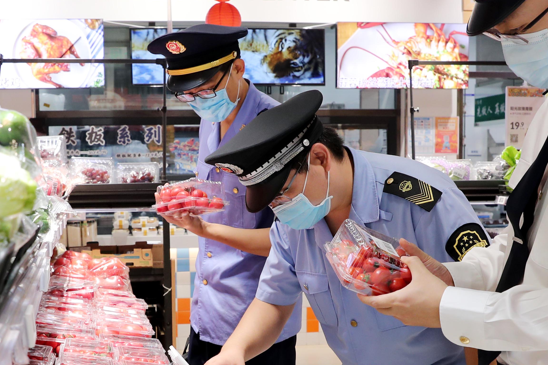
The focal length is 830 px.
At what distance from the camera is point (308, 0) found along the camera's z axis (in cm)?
960

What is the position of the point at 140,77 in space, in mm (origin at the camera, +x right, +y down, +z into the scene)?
(-1413, -1092, 8796)

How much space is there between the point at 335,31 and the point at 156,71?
2137 millimetres

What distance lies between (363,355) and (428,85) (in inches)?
284

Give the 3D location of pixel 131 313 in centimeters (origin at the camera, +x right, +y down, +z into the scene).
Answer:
(-42, 39, 241)

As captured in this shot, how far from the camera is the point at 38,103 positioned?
28.3 feet

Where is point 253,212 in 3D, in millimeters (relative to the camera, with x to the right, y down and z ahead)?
(-57, 82, 2215)

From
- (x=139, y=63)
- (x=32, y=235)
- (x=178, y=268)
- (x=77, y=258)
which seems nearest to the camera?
(x=32, y=235)

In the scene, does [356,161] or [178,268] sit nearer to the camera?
[356,161]

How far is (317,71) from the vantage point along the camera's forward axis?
946cm

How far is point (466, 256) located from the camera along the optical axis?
6.82 ft

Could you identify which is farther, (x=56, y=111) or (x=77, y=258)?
(x=56, y=111)

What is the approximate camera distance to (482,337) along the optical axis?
165cm

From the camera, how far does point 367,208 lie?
2186 millimetres

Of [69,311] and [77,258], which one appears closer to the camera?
[69,311]

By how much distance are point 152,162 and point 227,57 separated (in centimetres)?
417

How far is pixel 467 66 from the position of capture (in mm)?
9525

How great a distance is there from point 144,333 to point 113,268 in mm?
1076

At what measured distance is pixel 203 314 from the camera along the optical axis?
10.7 ft

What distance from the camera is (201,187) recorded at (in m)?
3.04

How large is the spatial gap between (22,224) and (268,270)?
147 centimetres

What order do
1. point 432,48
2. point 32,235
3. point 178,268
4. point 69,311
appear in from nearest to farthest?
point 32,235 < point 69,311 < point 178,268 < point 432,48

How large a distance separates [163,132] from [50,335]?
3.25 m
